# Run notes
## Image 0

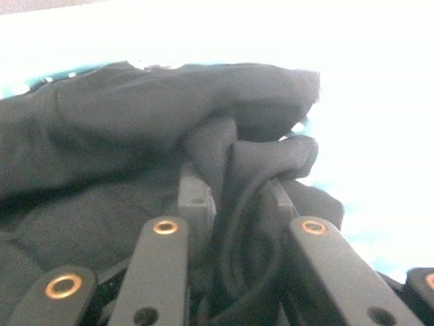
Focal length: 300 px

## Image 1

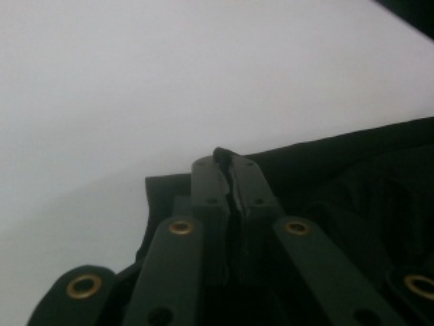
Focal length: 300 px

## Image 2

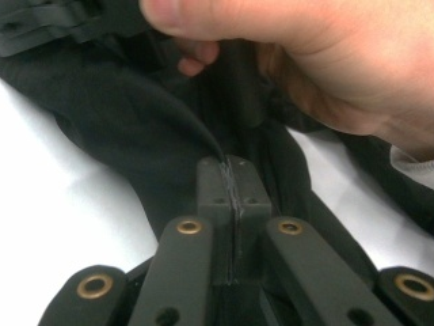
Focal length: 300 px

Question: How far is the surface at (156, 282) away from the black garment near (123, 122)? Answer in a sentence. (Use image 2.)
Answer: I get 106 mm.

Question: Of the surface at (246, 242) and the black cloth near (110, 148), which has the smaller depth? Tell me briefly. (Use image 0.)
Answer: the surface at (246, 242)

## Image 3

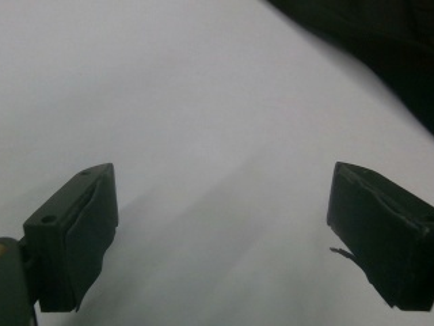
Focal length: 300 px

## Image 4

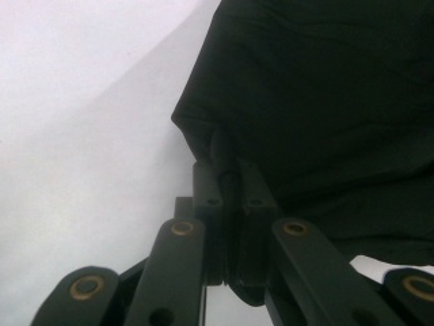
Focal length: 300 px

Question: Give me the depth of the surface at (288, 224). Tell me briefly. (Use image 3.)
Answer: About 134 mm from the camera.

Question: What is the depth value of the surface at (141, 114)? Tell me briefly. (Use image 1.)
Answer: Estimated at 186 mm.

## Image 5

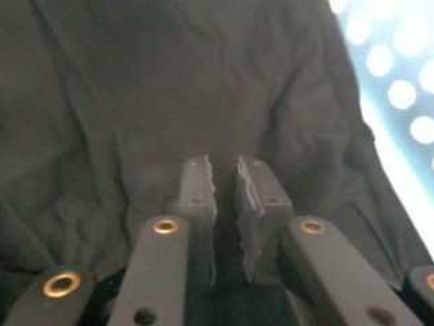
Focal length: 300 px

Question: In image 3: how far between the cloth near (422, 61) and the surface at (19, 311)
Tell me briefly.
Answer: Straight line: 261 mm.

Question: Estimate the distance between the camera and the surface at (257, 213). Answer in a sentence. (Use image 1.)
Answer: It's roughly 82 mm from the lens.

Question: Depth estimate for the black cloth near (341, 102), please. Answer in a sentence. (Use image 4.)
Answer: It's roughly 179 mm from the lens.

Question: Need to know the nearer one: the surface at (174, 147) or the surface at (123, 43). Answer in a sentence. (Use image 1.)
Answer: The closer one is the surface at (174, 147).

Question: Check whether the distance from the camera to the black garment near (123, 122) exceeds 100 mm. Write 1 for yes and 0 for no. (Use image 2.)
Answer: 1

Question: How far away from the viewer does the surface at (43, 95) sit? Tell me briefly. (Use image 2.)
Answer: 142 mm.

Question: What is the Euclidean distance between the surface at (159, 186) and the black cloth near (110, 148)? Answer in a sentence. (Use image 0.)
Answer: That's roughly 33 mm.

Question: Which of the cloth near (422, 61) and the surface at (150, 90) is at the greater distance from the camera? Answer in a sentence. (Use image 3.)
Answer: The more distant is the cloth near (422, 61).

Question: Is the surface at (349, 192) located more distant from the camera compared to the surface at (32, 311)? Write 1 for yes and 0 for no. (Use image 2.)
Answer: 1

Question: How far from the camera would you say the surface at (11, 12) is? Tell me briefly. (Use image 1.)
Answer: Close to 204 mm.

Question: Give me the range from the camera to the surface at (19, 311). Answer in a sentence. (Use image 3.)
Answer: It's roughly 44 mm from the lens.

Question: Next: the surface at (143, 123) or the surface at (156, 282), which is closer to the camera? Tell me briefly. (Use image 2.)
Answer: Looks like the surface at (156, 282).

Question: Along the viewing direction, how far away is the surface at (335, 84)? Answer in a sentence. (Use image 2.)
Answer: The depth is 105 mm.

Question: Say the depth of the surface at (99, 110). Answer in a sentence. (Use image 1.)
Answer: I'd estimate 177 mm.

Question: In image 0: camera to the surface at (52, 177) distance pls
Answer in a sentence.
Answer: The depth is 133 mm.

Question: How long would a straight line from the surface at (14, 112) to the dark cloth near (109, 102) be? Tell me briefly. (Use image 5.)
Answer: 38 mm or so.

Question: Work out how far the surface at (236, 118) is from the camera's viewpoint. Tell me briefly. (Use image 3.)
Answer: Looks like 158 mm.

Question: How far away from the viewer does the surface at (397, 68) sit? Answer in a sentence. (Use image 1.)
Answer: It's about 351 mm away.

